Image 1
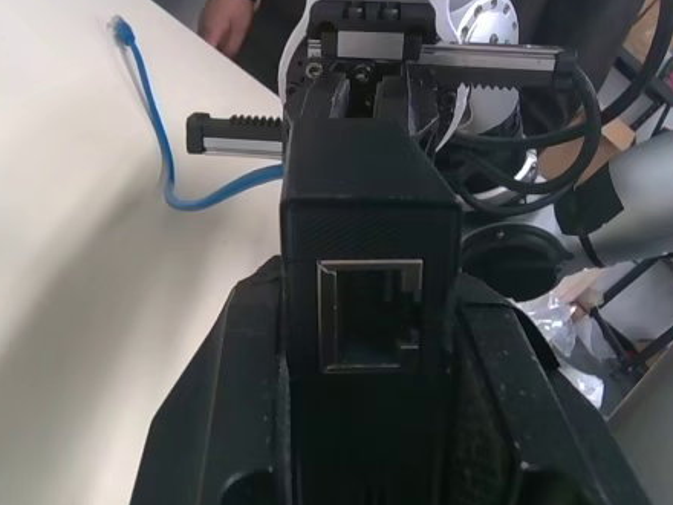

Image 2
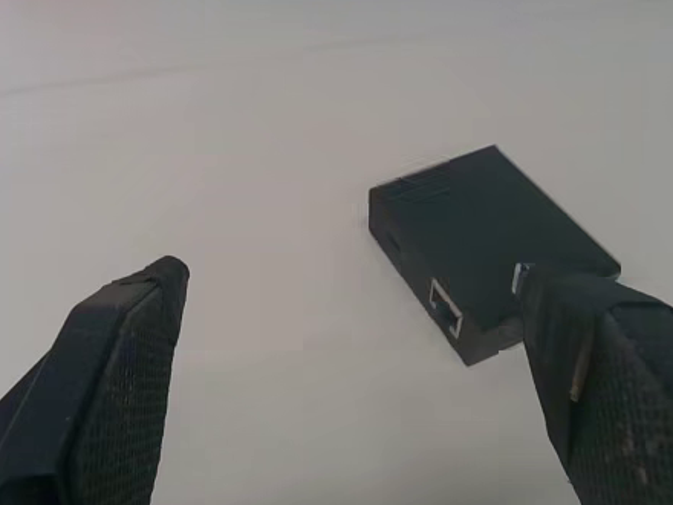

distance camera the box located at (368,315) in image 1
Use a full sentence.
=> The camera sees the box located at (368,315) in image 1 at a depth of 2.9 inches.
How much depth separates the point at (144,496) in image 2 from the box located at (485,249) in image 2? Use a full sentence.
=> From the camera, the box located at (485,249) in image 2 is more distant than the point at (144,496) in image 2 by 3.5 inches.
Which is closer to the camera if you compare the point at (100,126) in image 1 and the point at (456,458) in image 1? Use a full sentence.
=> The point at (100,126) in image 1 and the point at (456,458) in image 1 differ in depth, and the closer of them is the point at (456,458) in image 1.
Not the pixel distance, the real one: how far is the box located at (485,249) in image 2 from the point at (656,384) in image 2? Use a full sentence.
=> A straight line from the box located at (485,249) in image 2 to the point at (656,384) in image 2 would be 4.1 inches long.
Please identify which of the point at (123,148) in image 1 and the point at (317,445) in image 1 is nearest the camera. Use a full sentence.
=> The point at (123,148) in image 1 and the point at (317,445) in image 1 differ in depth, and the closer of them is the point at (317,445) in image 1.
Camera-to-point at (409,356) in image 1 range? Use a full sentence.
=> The distance between the lens and the point at (409,356) in image 1 is 2.9 inches.
